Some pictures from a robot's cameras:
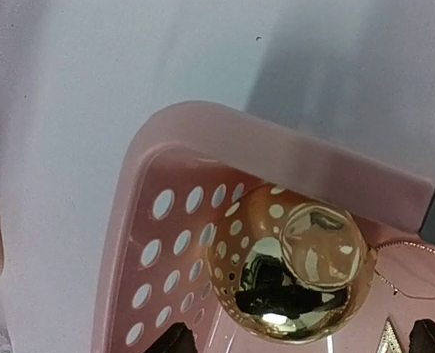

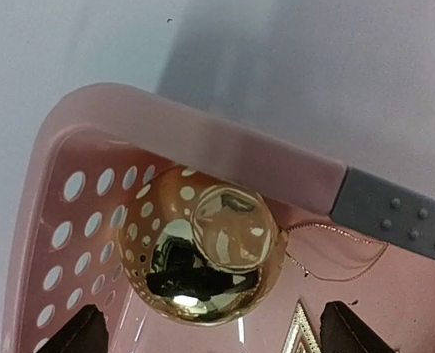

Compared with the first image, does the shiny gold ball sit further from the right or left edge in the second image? right
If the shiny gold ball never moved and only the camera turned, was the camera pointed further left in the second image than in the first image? no
